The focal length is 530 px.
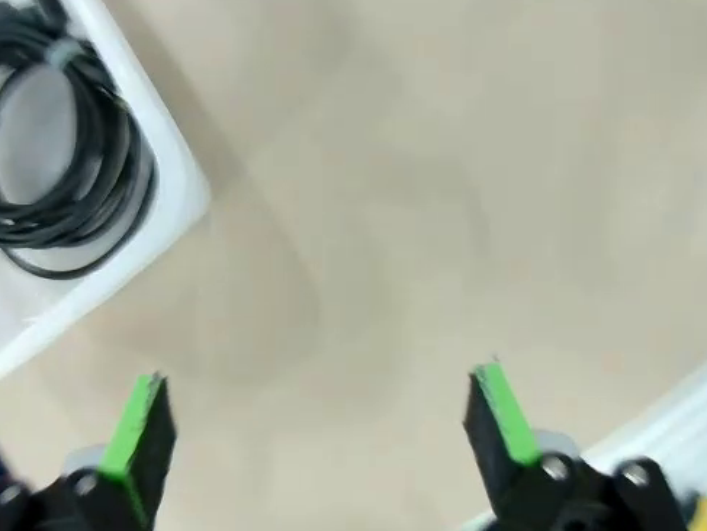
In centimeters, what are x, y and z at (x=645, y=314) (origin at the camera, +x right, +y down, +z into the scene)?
(20.4, 3.5, 33.0)

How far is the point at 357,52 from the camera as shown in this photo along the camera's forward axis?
324 mm

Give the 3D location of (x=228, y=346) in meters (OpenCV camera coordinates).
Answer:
(-0.083, 0.054, 0.343)

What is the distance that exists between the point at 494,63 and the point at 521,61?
0.019 meters

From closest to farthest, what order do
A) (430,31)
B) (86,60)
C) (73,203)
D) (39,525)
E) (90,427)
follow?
(39,525) → (86,60) → (73,203) → (430,31) → (90,427)

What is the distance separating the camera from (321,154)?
1.084 feet

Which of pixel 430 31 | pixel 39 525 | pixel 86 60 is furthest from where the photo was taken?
pixel 430 31

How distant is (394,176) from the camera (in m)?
0.330

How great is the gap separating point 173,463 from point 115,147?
0.743ft

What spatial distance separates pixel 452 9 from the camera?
31.8cm

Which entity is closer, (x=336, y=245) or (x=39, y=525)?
(x=39, y=525)

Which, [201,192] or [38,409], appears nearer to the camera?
[201,192]

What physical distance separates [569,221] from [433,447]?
17.6 cm

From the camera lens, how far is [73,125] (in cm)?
32.8

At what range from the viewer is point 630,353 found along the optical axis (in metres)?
0.332

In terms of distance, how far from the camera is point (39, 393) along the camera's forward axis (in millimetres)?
353

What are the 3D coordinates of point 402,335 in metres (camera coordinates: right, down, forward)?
(0.032, 0.045, 0.338)

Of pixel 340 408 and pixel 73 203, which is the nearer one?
pixel 73 203

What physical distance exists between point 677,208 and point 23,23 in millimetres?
446

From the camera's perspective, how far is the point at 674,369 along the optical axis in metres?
0.332

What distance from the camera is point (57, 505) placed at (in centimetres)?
8.4

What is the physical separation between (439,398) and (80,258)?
10.32 inches

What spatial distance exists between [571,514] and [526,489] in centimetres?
1.4
